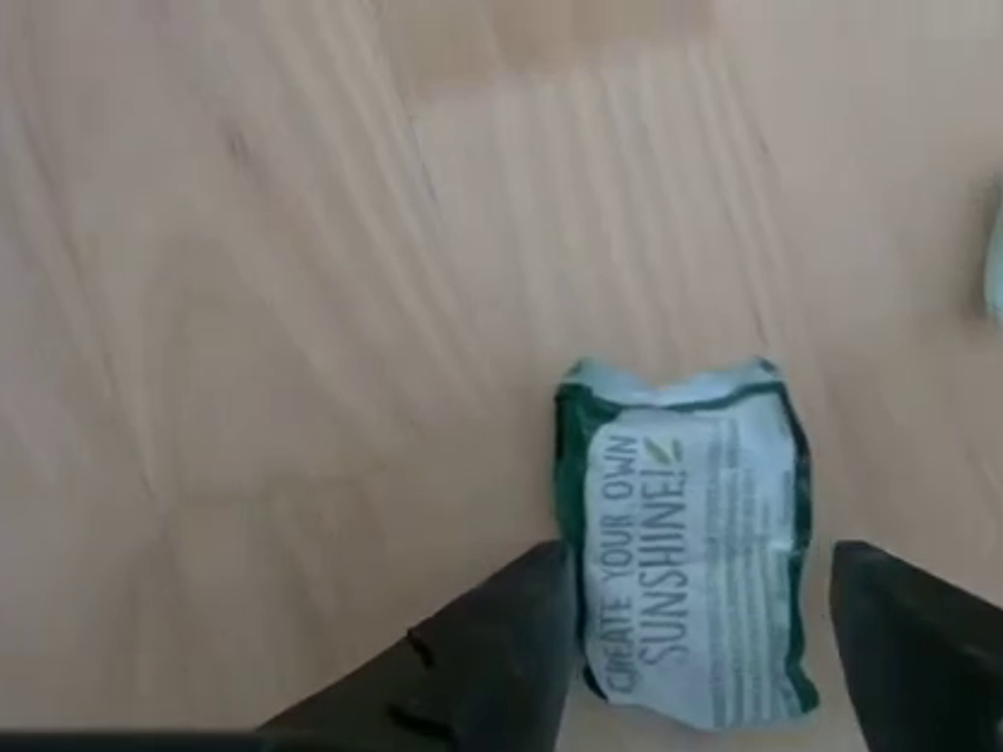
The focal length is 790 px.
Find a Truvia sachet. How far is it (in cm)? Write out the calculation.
Pixel: (683, 454)
Edges: (679, 384), (689, 723)
Span in pixels = sqrt((689 - 679)^2 + (723 - 384)^2) = 339 px
Real span: about 4.3 cm
Depth = focal length * real span / span in pixels = 790 * 4.3 / 339 = 10.0 cm
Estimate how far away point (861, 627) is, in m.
0.10
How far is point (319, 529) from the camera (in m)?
0.09
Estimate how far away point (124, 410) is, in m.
0.09
